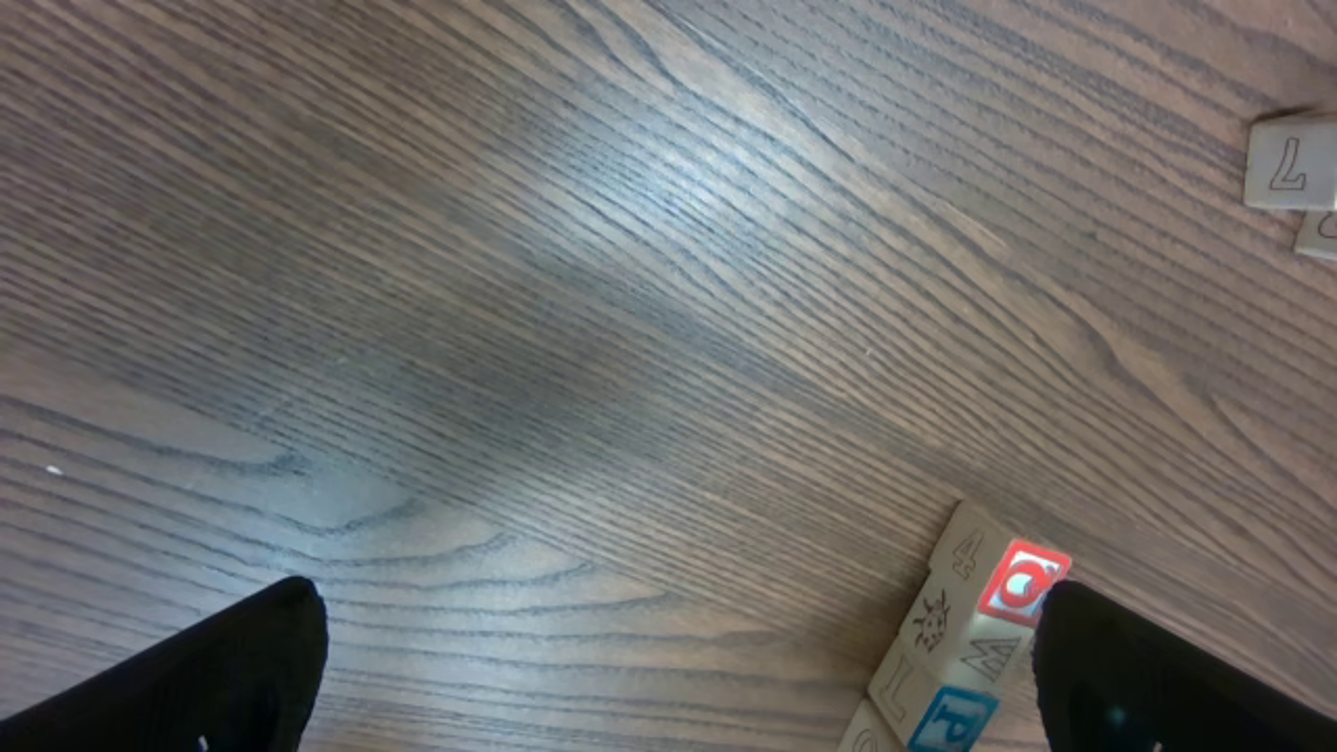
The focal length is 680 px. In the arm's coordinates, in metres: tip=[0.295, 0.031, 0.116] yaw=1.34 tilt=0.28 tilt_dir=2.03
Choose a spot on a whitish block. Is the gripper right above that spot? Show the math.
Whitish block: at (1292, 143)
Where the gripper would land: (580, 375)
Offset right in the image ~ 0.241 m
Offset up in the image ~ 0.075 m
Image right, in the arm's axes = (cos(yaw), sin(yaw)) = (cos(1.34), sin(1.34)) = (0.229, 0.973)
Image up, in the arm's axes = (-sin(yaw), cos(yaw)) = (-0.973, 0.229)
Move = offset right * image right + offset up * image up = 0.241 * (0.229, 0.973) + 0.075 * (-0.973, 0.229) = (-0.018, 0.252) m
Goal = tip + move = (0.295, 0.031) + (-0.018, 0.252) = (0.277, 0.283) m
Distance to move = sqrt((-0.018)**2 + 0.252**2) = 0.253 m
Lined up (within 0.02 m)? 0.253 >= 0.02, so no
